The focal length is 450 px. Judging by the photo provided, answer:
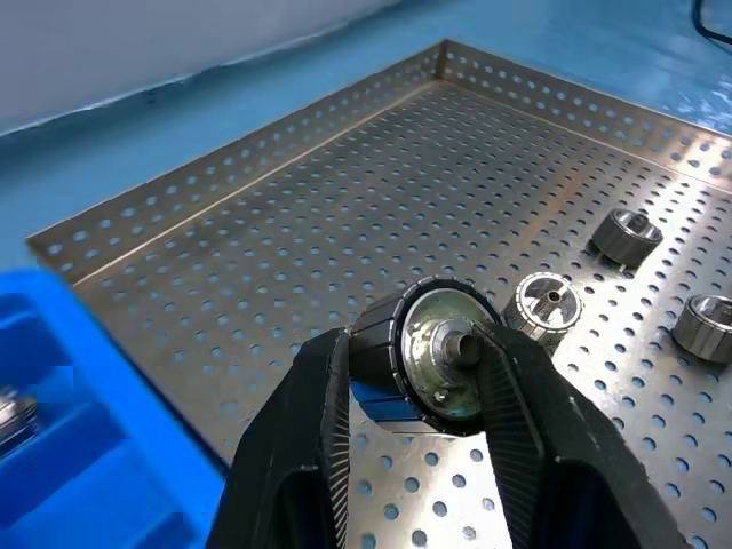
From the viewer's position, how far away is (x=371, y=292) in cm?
27.8

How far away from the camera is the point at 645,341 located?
0.26m

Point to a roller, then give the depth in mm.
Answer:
(432, 357), 94 mm

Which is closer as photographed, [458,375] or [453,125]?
[458,375]

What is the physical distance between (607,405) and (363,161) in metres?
0.24

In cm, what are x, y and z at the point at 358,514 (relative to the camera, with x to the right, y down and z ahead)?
(-0.4, 10.1, 19.3)

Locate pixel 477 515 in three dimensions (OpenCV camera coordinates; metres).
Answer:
(0.048, 0.103, 0.195)

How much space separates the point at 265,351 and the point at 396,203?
0.15 metres

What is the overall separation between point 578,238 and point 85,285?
32.7 cm

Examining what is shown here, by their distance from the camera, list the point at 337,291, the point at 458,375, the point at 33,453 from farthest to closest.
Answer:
1. the point at 337,291
2. the point at 33,453
3. the point at 458,375

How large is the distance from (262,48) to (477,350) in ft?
1.66

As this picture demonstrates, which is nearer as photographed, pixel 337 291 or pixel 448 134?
pixel 337 291

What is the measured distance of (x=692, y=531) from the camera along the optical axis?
7.73 inches

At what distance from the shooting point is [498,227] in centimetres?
32.2

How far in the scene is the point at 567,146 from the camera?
0.40m

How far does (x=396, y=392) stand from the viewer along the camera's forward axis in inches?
3.59

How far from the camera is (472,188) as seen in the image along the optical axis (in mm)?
351

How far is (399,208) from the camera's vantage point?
13.00 inches
